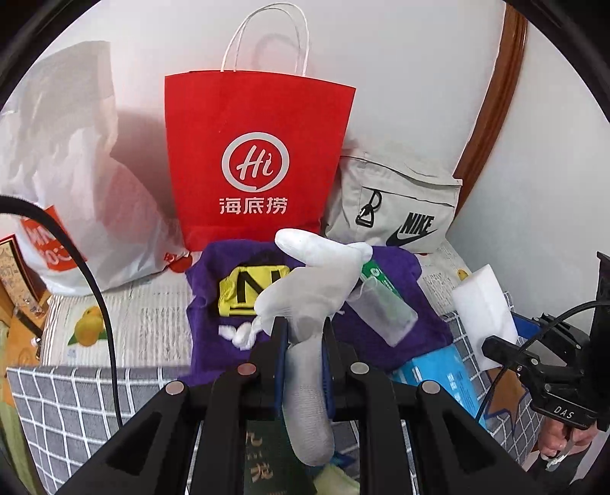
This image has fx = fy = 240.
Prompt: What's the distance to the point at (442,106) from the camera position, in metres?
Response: ~0.396 m

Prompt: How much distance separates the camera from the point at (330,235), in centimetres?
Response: ~42.3 cm

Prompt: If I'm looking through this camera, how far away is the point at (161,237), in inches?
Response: ~12.0 in

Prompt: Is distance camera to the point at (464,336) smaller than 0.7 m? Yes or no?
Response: yes

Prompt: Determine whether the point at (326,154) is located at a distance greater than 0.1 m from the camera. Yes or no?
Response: yes

